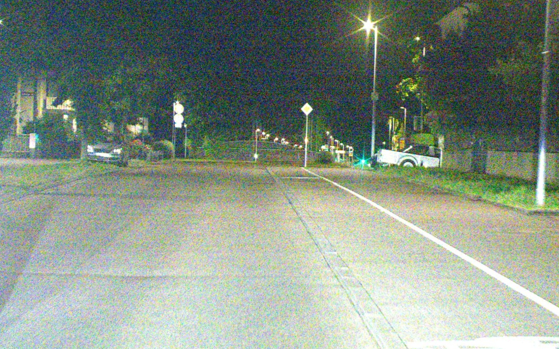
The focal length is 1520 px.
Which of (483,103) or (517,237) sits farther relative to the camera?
(483,103)

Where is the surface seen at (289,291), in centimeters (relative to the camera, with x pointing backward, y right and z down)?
(-1433, 10, 110)

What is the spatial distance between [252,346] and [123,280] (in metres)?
4.69

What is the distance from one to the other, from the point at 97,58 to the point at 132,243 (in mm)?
35791

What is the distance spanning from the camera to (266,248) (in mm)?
19154

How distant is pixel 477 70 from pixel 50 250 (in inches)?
1359

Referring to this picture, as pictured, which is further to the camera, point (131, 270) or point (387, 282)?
point (131, 270)

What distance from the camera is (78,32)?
54.9 metres

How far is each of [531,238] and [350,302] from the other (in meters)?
7.85

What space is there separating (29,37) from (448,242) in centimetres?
1597

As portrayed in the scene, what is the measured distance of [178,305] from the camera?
511 inches

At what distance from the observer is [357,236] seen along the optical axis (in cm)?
2078

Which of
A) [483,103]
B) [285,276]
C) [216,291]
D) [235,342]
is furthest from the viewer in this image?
[483,103]

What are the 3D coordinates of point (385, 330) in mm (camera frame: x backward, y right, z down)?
(-11291, 782, 1149)

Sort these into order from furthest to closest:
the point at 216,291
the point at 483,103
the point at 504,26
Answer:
the point at 504,26, the point at 483,103, the point at 216,291

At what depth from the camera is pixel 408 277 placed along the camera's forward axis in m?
15.2

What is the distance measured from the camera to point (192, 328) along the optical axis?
11.6m

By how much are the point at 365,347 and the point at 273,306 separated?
2431 millimetres

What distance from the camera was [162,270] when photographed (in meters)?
16.2

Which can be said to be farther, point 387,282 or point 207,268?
point 207,268

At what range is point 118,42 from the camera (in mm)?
52688

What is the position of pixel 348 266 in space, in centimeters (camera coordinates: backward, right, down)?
(-1651, 74, 99)

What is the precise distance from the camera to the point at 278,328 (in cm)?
1176
